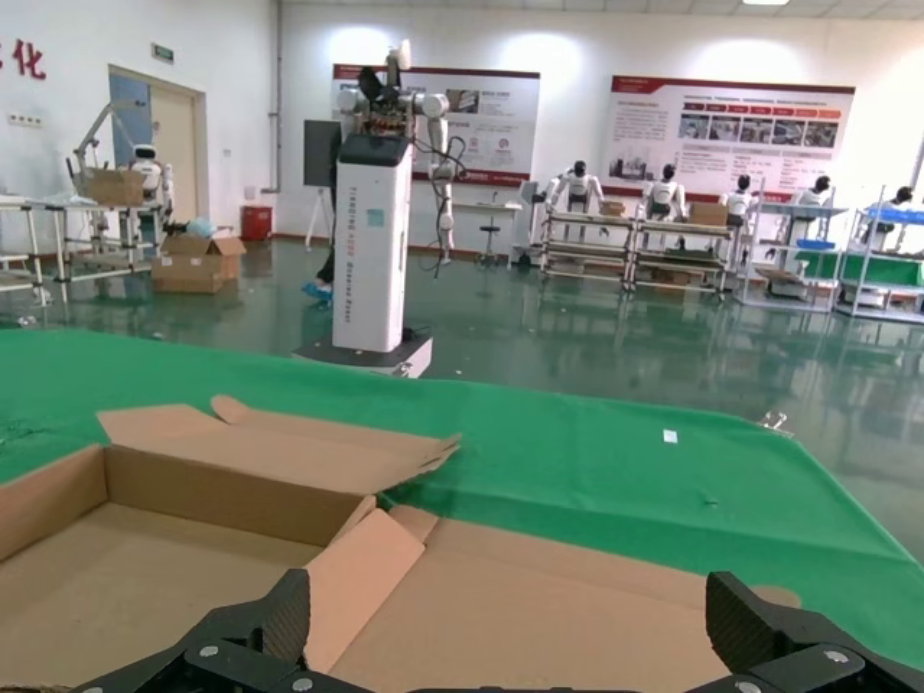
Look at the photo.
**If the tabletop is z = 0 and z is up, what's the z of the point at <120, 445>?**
5.5 centimeters

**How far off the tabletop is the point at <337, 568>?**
5.5 centimeters

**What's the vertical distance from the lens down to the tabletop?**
28.3 centimeters

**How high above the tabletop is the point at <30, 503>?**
4.1 centimeters

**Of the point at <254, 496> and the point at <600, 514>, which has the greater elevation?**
the point at <254, 496>

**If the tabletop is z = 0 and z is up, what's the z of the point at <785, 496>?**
0.0 centimeters

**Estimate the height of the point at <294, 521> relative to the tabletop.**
1.9 centimeters

